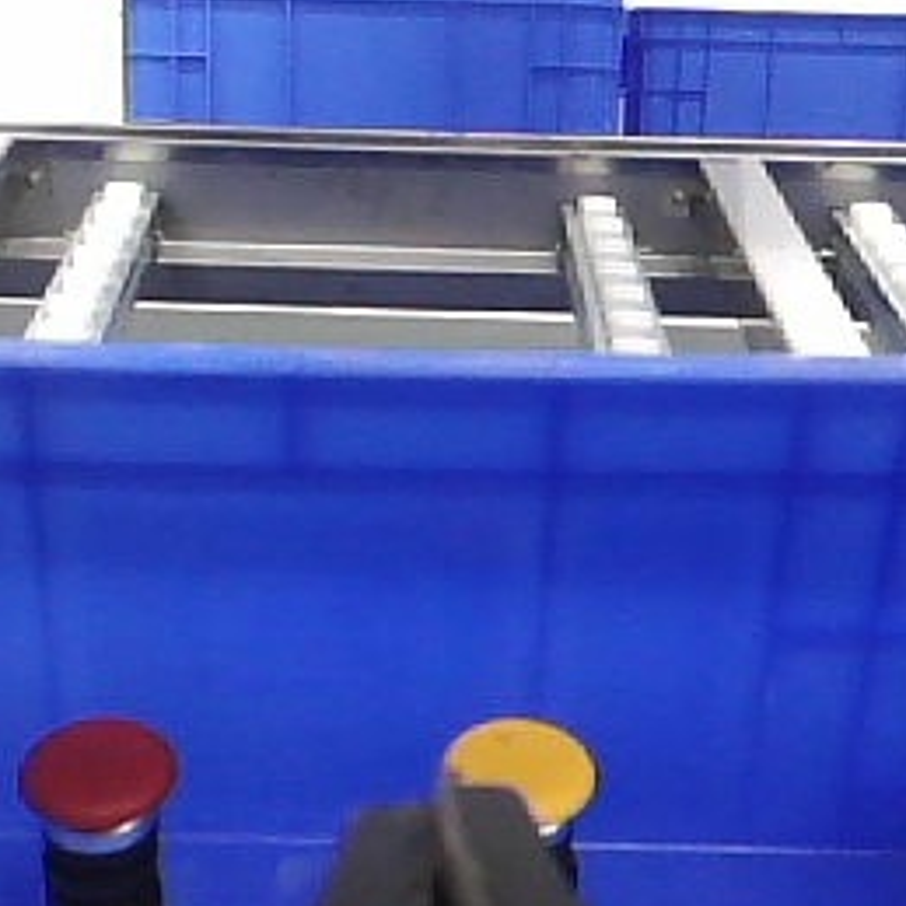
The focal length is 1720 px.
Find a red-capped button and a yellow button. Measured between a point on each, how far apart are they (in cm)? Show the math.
Red-capped button: pixel (103, 774), depth ≈ 43.0 cm
Yellow button: pixel (529, 757), depth ≈ 43.4 cm
Difference in the image plane ≈ 10.7 cm
Depth difference = 43.4 - 43.0 = 0.4 cm
Total distance = sqrt(difference in the image plane^2 + depth difference^2) = sqrt(10.7^2 + 0.4^2) = 10.7 cm
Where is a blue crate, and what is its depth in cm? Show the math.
Pixel: (327, 43)
Edge pixels: (128, 37), (617, 53)
Size in pixels = sqrt((617 - 128)^2 + (53 - 37)^2) = 489 px
True size ≈ 41.9 cm
Depth = focal length * true size / size in pixels = 1720 * 41.9 / 489 = 147.4 cm
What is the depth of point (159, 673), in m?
0.49
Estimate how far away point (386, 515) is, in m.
0.47
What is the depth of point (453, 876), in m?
0.10
